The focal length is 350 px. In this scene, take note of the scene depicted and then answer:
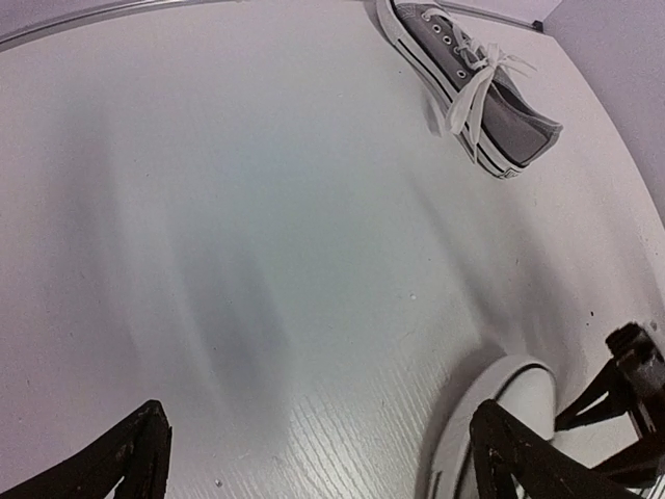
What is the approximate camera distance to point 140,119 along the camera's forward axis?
21.6 cm

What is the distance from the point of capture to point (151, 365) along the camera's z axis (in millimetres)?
171

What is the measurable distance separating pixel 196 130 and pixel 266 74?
7.9cm

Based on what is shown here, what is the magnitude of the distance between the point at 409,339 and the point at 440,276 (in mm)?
54

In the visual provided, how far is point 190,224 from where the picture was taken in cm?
20.4

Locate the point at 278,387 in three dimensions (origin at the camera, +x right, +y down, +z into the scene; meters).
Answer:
(-0.025, 0.082, 0.189)

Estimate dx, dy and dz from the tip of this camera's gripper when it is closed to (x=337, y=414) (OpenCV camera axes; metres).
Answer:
(0.008, 0.049, 0.099)

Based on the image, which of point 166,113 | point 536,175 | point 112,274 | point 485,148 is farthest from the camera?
point 536,175

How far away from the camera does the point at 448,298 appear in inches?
9.54

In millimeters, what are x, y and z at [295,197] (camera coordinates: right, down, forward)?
(-18, -30, 232)

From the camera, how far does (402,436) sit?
0.652 feet

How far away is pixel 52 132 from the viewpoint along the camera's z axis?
192 millimetres

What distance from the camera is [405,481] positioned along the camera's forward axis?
188mm

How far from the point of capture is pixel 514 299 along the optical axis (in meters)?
0.26

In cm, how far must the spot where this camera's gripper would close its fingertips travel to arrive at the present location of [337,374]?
11.1

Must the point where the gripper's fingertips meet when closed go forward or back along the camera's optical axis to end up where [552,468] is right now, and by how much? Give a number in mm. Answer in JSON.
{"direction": "back", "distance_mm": 39}

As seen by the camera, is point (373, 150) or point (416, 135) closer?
point (373, 150)

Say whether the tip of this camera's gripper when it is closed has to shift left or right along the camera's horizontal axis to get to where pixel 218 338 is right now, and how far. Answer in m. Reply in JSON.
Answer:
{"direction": "left", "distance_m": 0.059}

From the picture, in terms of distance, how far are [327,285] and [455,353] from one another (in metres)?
0.10

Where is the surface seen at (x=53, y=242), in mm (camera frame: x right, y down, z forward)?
(-165, 0, 173)

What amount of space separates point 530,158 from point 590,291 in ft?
0.54

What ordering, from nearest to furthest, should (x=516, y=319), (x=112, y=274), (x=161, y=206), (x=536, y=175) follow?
(x=112, y=274), (x=161, y=206), (x=516, y=319), (x=536, y=175)

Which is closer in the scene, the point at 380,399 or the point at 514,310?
the point at 380,399

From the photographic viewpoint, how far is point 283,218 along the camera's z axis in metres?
0.22

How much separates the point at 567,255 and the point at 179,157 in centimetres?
36.5

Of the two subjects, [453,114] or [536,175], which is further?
[536,175]

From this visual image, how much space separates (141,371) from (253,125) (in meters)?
0.18
